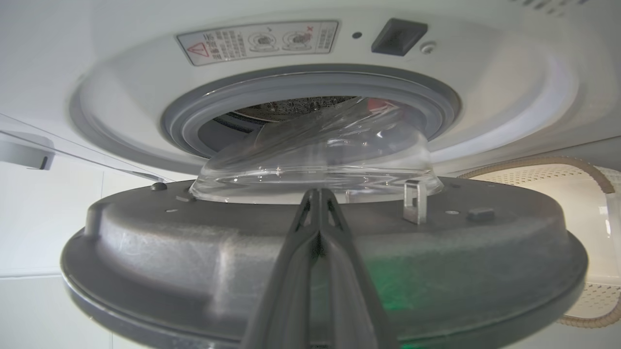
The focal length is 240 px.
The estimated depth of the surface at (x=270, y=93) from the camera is 14.4 centimeters.
